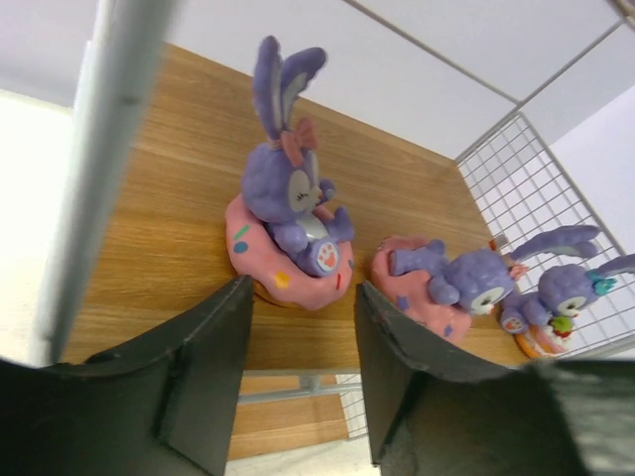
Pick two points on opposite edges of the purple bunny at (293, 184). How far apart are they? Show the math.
Real span ≈ 8.0 cm
Opposite edges: (270, 36), (307, 274)
Span in the image = √((307 - 270)² + (274 - 36)²) = 241 px
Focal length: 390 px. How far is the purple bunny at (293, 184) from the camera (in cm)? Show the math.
Depth = focal length × real span / span in the image = 390 × 8.0 / 241 = 12.9 cm
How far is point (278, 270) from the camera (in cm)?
14.3
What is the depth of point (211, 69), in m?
0.231
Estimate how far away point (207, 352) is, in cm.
9.2
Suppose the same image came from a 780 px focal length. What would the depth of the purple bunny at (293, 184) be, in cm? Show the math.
Depth = focal length × real span / span in the image = 780 × 8.0 / 241 = 25.9 cm
